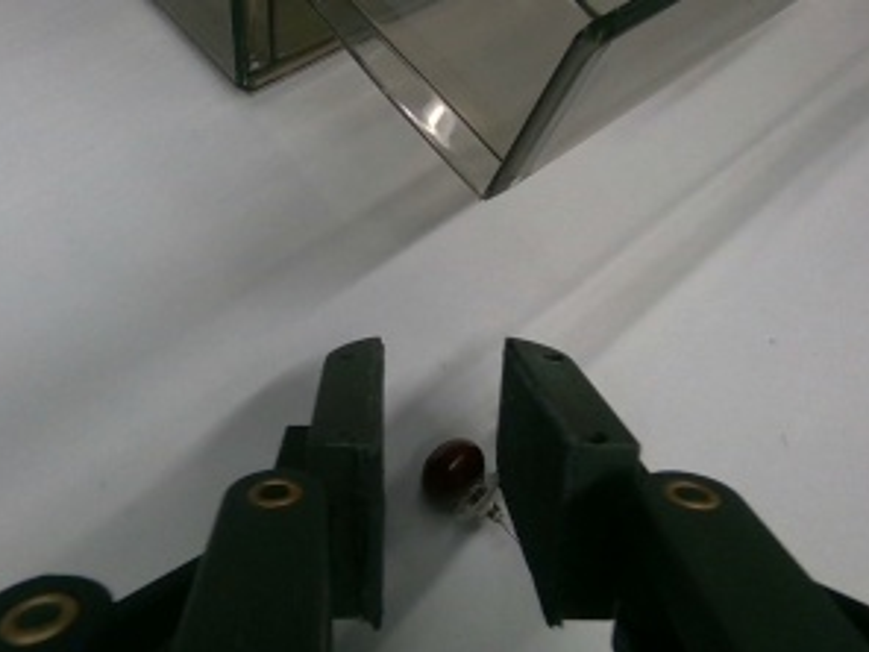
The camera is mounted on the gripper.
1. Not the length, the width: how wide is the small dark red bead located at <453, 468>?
Side to side, the width of the small dark red bead located at <453, 468> is about 1.2 cm.
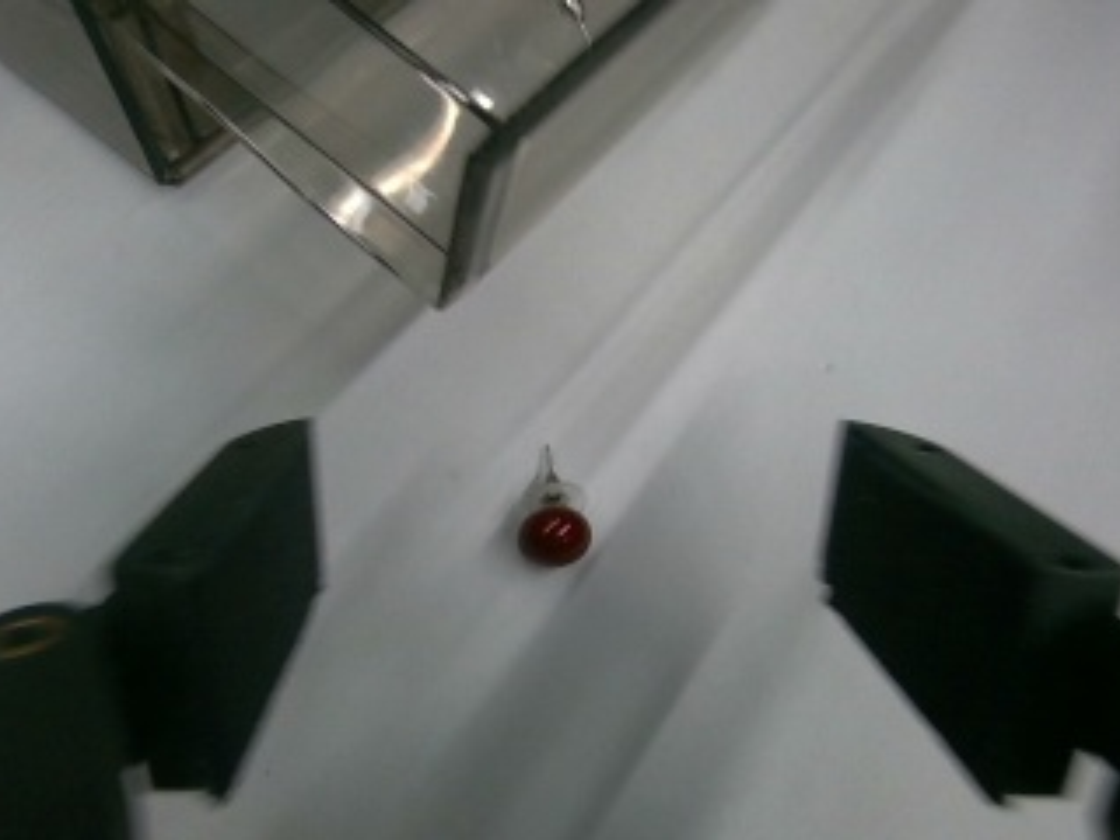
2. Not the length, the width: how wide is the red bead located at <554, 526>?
Side to side, the width of the red bead located at <554, 526> is about 1.1 cm.
